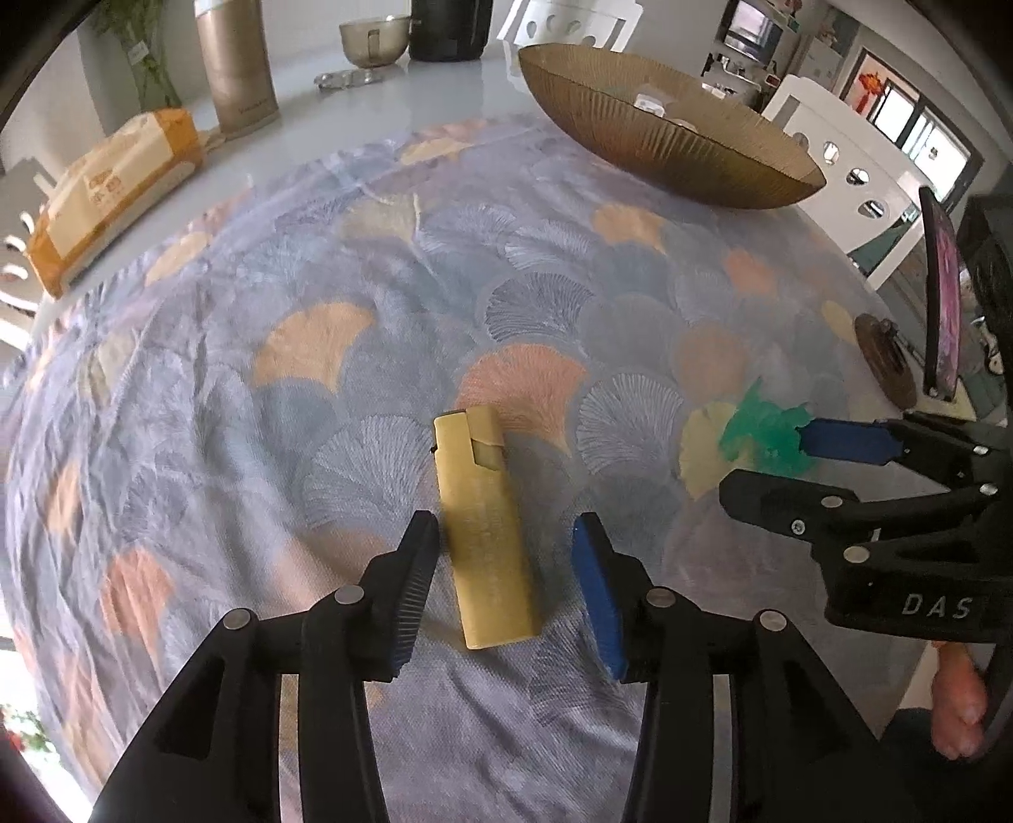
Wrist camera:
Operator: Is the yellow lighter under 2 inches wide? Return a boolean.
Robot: true
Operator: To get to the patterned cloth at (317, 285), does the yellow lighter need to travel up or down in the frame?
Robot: up
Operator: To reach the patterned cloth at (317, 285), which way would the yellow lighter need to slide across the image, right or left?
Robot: left
